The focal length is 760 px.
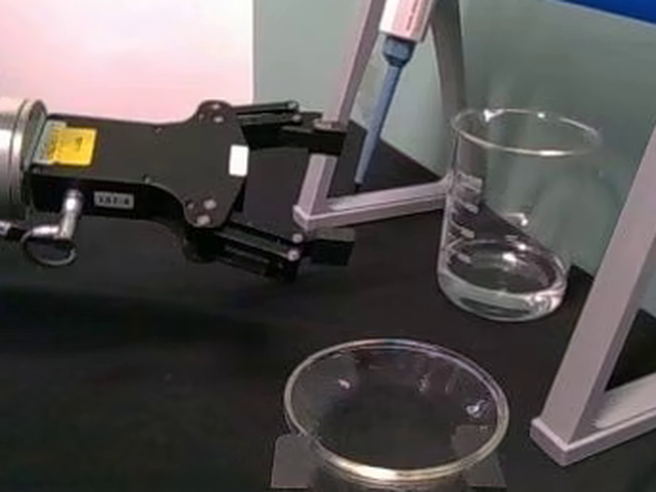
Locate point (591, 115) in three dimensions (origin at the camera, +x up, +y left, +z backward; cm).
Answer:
(9.2, -18.6, -52.2)

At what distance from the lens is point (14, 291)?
19.03 inches

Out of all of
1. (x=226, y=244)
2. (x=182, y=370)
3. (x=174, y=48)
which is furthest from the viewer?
(x=174, y=48)

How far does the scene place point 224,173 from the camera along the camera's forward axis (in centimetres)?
35.0

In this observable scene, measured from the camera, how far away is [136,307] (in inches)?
18.62

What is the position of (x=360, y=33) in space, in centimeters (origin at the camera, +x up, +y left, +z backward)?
(14.8, -2.3, -51.9)

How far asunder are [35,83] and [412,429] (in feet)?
3.20

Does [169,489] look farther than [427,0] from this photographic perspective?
No

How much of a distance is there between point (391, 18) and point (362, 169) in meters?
0.10

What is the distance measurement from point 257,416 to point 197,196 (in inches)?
4.77

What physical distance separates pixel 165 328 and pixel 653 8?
0.32m

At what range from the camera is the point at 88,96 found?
1052mm

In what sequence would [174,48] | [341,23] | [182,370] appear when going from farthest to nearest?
1. [174,48]
2. [341,23]
3. [182,370]

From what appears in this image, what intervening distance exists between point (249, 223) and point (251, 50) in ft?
2.65

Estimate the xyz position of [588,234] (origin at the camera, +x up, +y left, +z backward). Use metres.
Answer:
(0.009, -0.192, -0.549)

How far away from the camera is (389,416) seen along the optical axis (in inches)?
6.99

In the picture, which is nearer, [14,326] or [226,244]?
[226,244]

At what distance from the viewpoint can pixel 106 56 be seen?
1.03 meters

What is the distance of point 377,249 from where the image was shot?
562 mm

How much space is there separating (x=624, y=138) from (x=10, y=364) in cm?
40.6

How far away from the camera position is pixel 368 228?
596 millimetres

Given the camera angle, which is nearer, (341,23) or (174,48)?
(341,23)

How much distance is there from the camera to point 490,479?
15.3 cm
